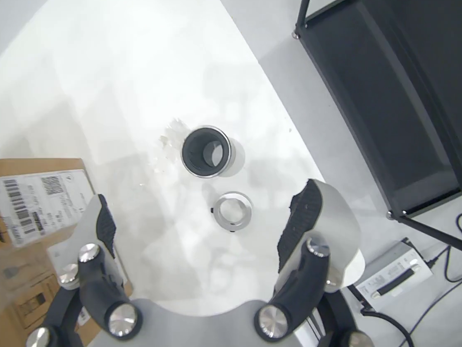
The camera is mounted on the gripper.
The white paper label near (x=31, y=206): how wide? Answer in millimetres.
around 74mm
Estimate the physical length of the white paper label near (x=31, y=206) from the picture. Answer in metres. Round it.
around 0.12m
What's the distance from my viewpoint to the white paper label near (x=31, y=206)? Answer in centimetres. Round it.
around 22cm
